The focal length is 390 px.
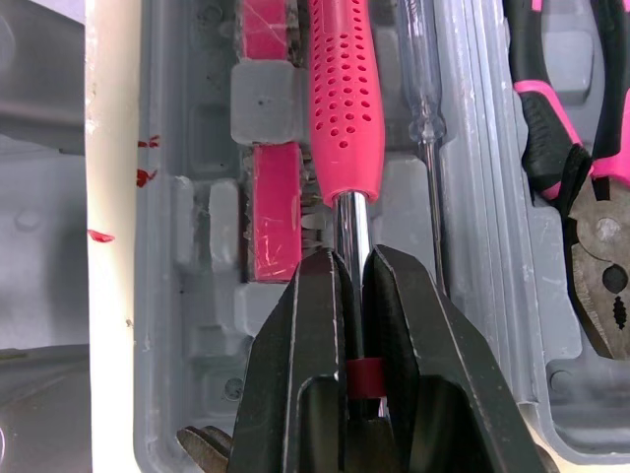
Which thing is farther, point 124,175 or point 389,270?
point 124,175

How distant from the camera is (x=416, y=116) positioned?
138mm

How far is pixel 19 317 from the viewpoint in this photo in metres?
0.690

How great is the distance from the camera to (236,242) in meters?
0.131

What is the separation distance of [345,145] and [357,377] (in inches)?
2.46

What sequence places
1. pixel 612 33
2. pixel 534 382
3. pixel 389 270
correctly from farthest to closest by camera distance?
pixel 612 33
pixel 534 382
pixel 389 270

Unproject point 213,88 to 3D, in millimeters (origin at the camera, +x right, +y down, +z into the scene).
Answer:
(-39, -56, 143)

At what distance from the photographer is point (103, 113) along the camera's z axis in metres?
0.153

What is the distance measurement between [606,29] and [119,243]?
20.5cm

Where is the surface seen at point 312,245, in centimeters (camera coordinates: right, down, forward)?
(-0.1, 0.3, 13.0)

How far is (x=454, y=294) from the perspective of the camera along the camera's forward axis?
132 millimetres

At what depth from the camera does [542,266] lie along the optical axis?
133 millimetres

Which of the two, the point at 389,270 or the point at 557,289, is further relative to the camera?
the point at 557,289

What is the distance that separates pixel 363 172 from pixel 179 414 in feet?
0.326

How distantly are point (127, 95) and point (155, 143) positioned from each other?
0.131 feet

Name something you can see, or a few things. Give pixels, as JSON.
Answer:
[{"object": "clear-handled screwdriver", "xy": [420, 118]}]

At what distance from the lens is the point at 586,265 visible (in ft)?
0.438

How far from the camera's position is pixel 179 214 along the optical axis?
0.132 m
